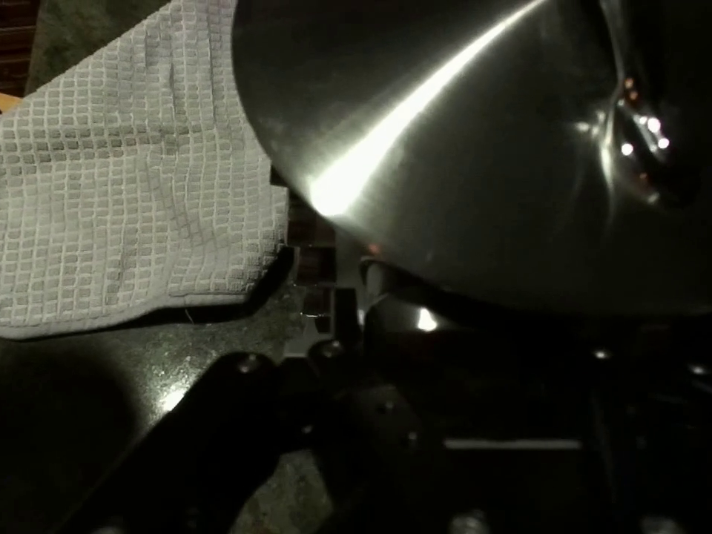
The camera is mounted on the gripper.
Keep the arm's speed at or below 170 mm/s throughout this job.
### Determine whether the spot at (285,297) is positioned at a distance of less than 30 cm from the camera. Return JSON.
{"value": false}

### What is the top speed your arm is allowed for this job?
The arm may move at up to 170 mm/s.

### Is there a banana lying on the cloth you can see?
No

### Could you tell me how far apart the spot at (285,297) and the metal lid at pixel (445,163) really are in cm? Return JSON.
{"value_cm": 36.3}

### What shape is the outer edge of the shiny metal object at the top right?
Its outer edge is curved, like part of a circle.

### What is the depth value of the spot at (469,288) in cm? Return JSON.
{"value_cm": 11.9}

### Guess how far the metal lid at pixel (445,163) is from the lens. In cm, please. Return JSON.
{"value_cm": 12.5}

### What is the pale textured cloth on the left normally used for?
Drying or wiping things

